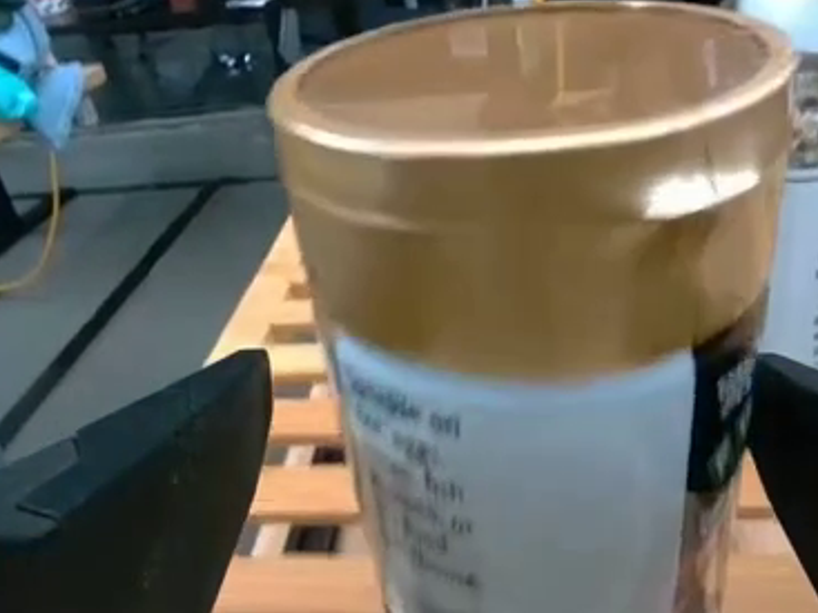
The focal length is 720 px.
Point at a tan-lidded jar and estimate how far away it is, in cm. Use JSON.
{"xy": [533, 150], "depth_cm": 5.7}
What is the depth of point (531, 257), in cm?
6.1
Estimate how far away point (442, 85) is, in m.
0.09
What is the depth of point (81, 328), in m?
1.98
